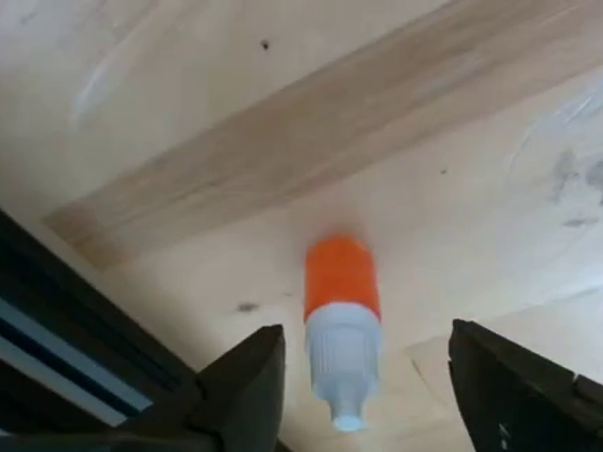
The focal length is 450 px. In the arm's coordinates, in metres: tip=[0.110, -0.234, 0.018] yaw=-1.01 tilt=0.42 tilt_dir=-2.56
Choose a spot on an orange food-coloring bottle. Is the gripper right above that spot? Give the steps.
Orange food-coloring bottle: at (341, 277)
Spot straight below the gripper: (363, 333)
Gap right in the picture ~ -0.005 m
Gap up in the picture ~ 0.009 m
Picture right, in the arm's axes = (cos(yaw), sin(yaw)) = (cos(-1.01), sin(-1.01)) = (0.532, -0.847)
Picture up, in the arm's axes = (-sin(yaw), cos(yaw)) = (0.847, 0.532)
Move = gap right * picture right + gap up * picture up = -0.005 * (0.532, -0.847) + 0.009 * (0.847, 0.532) = (0.005, 0.009) m
Goal = tip + move = (0.110, -0.234) + (0.005, 0.009) = (0.115, -0.225) m
Distance to move = sqrt(0.005**2 + 0.009**2) = 0.010 m
Lined up (within 0.02 m)? 0.010 < 0.02, so yes
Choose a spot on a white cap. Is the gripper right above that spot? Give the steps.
White cap: at (343, 321)
Spot straight below the gripper: (363, 333)
Gap right in the picture ~ -0.005 m
Gap up in the picture ~ 0.008 m
Picture right, in the arm's axes = (cos(yaw), sin(yaw)) = (cos(-1.01), sin(-1.01)) = (0.532, -0.847)
Picture up, in the arm's axes = (-sin(yaw), cos(yaw)) = (0.847, 0.532)
Move = gap right * picture right + gap up * picture up = -0.005 * (0.532, -0.847) + 0.008 * (0.847, 0.532) = (0.004, 0.008) m
Goal = tip + move = (0.110, -0.234) + (0.004, 0.008) = (0.114, -0.226) m
Distance to move = sqrt(0.004**2 + 0.008**2) = 0.009 m
Lined up (within 0.02 m)? 0.009 < 0.02, so yes
